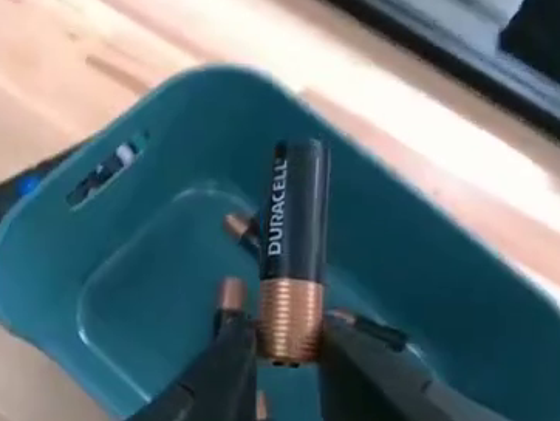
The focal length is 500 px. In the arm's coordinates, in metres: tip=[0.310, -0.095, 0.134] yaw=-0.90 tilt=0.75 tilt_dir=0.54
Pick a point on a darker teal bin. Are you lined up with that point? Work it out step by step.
Darker teal bin: at (105, 268)
Going straight down, the gripper lands at: (293, 338)
Error right in the image ≈ -0.063 m
Error up in the image ≈ 0.063 m
Image right, in the arm's axes = (cos(yaw), sin(yaw)) = (cos(-0.90), sin(-0.90)) = (0.622, -0.783)
Image up, in the arm's axes = (-sin(yaw), cos(yaw)) = (0.783, 0.622)
Move = error right × image right + error up × image up = -0.063 × (0.622, -0.783) + 0.063 × (0.783, 0.622) = (0.010, 0.089) m
Target = tip + move = (0.310, -0.095) + (0.010, 0.089) = (0.320, -0.006) m
Distance to move = √(0.010² + 0.089²) = 0.090 m
Lined up (within 0.02 m)? 0.090 ≥ 0.02, so no
